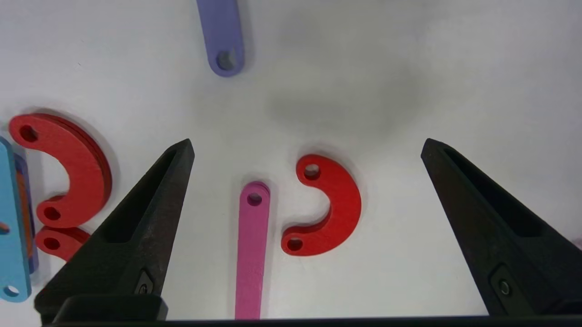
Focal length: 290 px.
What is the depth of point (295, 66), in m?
0.15
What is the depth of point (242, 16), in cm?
14.6
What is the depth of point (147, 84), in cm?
15.7
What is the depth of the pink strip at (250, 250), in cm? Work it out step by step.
Actual span ≈ 1.8 cm
Opposite edges: (237, 250), (265, 251)
Span in pixels = √((265 − 237)² + (251 − 250)²) = 28 px
Depth = focal length × actual span ÷ span in pixels = 290 × 1.8 ÷ 28 = 18.6 cm
